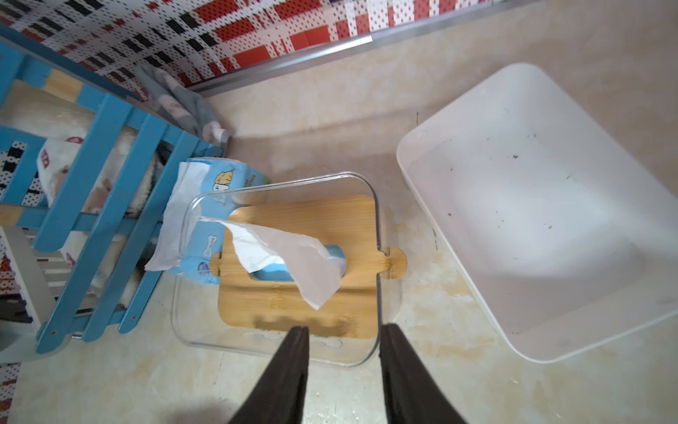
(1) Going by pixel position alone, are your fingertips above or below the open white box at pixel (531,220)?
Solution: below
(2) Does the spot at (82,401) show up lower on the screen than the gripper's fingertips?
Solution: yes
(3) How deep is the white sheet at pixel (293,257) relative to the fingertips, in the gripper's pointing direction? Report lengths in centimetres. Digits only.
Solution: 6.8
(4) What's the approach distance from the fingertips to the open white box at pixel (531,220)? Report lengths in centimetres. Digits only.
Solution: 12.6
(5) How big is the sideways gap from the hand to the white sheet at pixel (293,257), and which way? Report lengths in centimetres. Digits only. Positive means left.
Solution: 3.3
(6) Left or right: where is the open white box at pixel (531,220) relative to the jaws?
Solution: right
